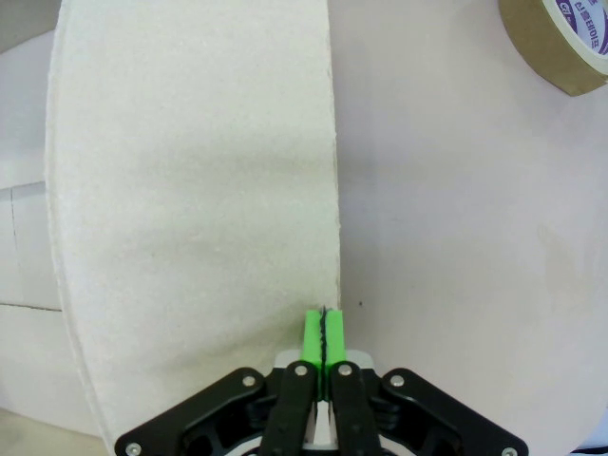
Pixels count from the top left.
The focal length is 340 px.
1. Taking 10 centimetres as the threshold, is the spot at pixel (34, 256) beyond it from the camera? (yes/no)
yes
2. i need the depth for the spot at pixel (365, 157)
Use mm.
~205 millimetres
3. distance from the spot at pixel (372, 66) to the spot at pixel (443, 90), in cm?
~5.1 centimetres
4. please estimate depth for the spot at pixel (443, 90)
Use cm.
~20.0 centimetres
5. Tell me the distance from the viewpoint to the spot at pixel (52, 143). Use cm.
~10.4 centimetres
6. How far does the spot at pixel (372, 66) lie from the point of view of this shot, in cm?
~19.6 centimetres
